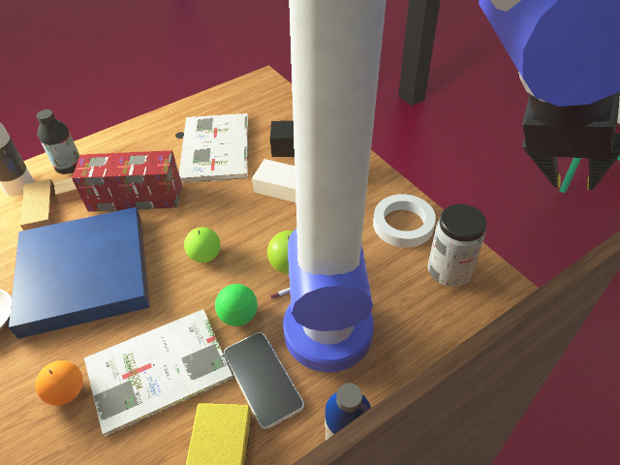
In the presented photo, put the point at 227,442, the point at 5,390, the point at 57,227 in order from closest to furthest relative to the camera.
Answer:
the point at 227,442, the point at 5,390, the point at 57,227

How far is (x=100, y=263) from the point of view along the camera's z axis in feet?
3.027

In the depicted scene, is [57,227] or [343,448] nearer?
[343,448]

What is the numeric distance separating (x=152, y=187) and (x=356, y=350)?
0.492 m

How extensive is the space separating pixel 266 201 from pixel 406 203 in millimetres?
268

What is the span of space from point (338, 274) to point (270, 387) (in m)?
0.228

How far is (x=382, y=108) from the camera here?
2.816 m

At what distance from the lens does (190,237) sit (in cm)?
93.1

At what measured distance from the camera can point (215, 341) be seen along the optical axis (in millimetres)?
845

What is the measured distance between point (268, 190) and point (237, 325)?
1.018 ft

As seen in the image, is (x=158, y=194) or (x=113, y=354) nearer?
(x=113, y=354)

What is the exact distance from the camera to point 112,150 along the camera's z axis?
1.175 m

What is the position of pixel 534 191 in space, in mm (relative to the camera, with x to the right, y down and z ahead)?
(984, -181, 2385)

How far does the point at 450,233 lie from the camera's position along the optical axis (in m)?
0.826

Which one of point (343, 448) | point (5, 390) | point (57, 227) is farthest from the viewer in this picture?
point (57, 227)

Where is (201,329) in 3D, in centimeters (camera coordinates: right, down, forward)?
(-17.2, 15.4, 86.0)

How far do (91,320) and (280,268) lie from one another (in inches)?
12.52

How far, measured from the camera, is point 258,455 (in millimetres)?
739

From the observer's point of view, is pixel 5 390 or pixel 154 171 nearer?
pixel 5 390

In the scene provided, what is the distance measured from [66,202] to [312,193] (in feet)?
2.261

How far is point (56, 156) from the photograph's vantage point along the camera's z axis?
1.092m

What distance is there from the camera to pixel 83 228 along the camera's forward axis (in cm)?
97.9

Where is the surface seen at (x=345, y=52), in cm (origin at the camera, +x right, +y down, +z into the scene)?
(2.9, -14.9, 45.2)
